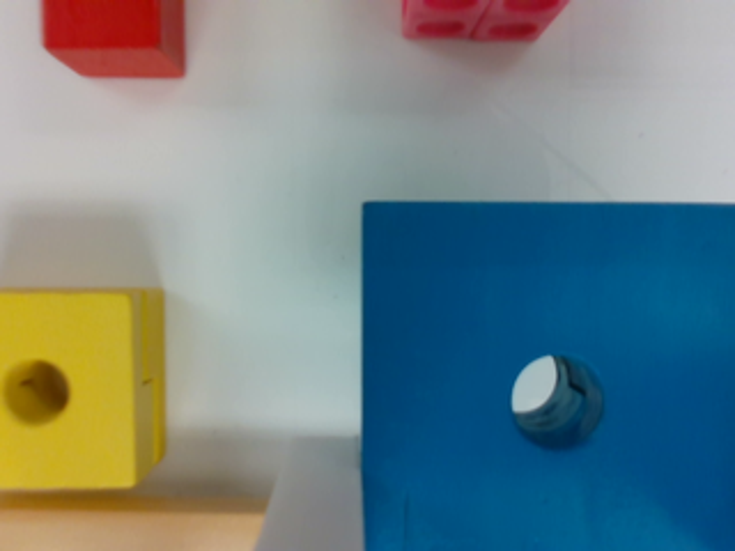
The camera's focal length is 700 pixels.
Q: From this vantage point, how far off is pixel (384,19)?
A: Around 20.4cm.
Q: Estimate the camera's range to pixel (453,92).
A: Around 20.7cm.
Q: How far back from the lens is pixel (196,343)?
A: Around 20.9cm.
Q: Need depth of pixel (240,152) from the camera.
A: Around 20.6cm.
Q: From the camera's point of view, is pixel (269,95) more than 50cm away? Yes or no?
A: No.
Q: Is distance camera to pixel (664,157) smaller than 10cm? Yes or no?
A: No.
